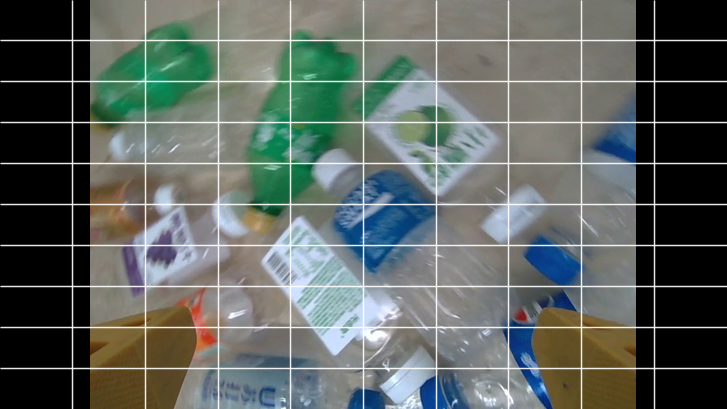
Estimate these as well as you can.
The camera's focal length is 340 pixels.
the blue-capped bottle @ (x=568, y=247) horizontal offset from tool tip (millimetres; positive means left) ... -118
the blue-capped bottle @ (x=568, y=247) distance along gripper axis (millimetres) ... 93
